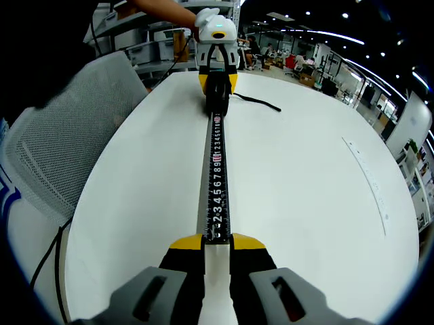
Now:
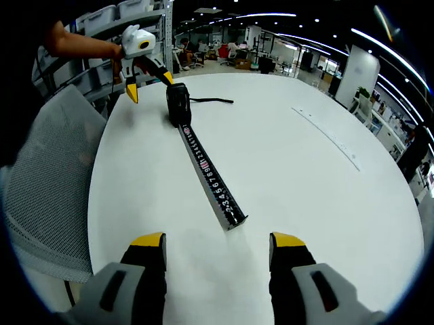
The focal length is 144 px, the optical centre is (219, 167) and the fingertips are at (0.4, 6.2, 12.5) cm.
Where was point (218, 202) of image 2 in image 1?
[208, 204]
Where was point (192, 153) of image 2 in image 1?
[211, 141]
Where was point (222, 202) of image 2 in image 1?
[214, 207]
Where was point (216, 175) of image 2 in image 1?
[224, 173]
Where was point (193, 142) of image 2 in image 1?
[218, 132]
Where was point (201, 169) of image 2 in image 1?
[211, 161]
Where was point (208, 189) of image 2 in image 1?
[205, 186]
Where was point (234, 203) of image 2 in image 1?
[227, 214]
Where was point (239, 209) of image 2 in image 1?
[228, 224]
